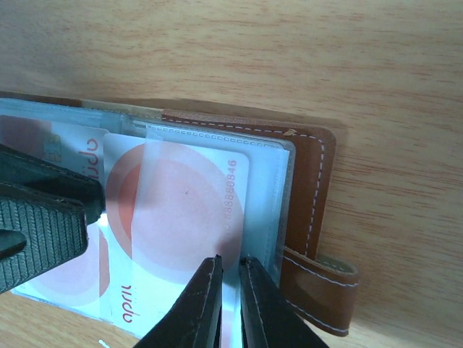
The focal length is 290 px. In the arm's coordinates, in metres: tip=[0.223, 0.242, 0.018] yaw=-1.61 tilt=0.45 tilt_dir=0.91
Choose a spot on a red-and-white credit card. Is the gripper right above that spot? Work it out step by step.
Red-and-white credit card: at (181, 210)
Spot straight below the gripper: (231, 272)
Error right in the picture ≈ -0.018 m
Error up in the picture ≈ 0.020 m
Picture right, in the arm's axes = (cos(yaw), sin(yaw)) = (cos(-1.61), sin(-1.61)) = (-0.039, -0.999)
Picture up, in the arm's axes = (-sin(yaw), cos(yaw)) = (0.999, -0.039)
Move = error right * picture right + error up * picture up = -0.018 * (-0.039, -0.999) + 0.020 * (0.999, -0.039) = (0.021, 0.017) m
Target = tip + move = (0.223, 0.242) + (0.021, 0.017) = (0.244, 0.259) m
Distance to move = sqrt(0.021^2 + 0.017^2) = 0.027 m
Lined up (within 0.02 m)? 0.027 >= 0.02, so no
